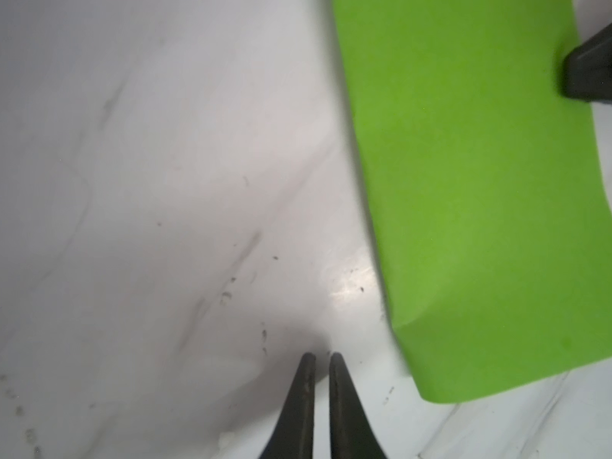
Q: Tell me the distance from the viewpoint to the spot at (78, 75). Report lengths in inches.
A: 2.8 inches
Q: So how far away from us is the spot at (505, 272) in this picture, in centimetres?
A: 10.1 centimetres
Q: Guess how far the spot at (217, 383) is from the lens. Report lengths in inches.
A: 3.7 inches
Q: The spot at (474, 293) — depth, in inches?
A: 4.0 inches
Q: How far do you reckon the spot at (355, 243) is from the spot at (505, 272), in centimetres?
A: 6.6 centimetres
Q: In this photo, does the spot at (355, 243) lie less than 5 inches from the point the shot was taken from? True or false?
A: true
